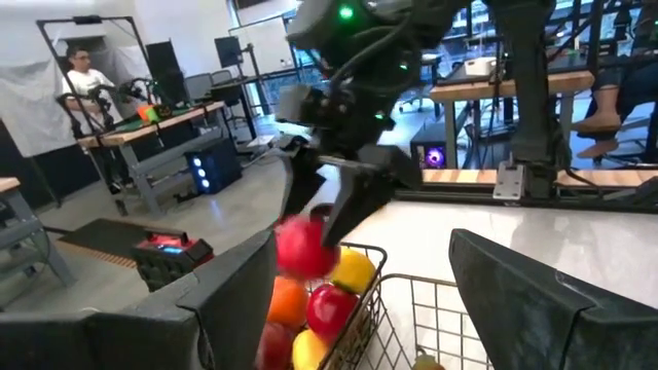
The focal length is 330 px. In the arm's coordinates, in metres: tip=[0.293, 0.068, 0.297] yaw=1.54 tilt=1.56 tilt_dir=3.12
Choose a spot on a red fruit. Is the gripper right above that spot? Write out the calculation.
Red fruit: pixel (306, 247)
Going straight down, the gripper lands: below the image
Error right in the image ≈ -0.051 m
Error up in the image ≈ 0.165 m
Image right, in the arm's axes = (cos(yaw), sin(yaw)) = (cos(1.54), sin(1.54)) = (0.031, 1.000)
Image up, in the arm's axes = (-sin(yaw), cos(yaw)) = (-1.000, 0.031)
Move = error right * image right + error up * image up = -0.051 * (0.031, 1.000) + 0.165 * (-1.000, 0.031) = (-0.167, -0.046) m
Target = tip + move = (0.293, 0.068) + (-0.167, -0.046) = (0.126, 0.022) m
Distance to move = sqrt((-0.167)^2 + (-0.046)^2) = 0.173 m
Lined up (within 0.02 m)? 0.173 >= 0.02, so no
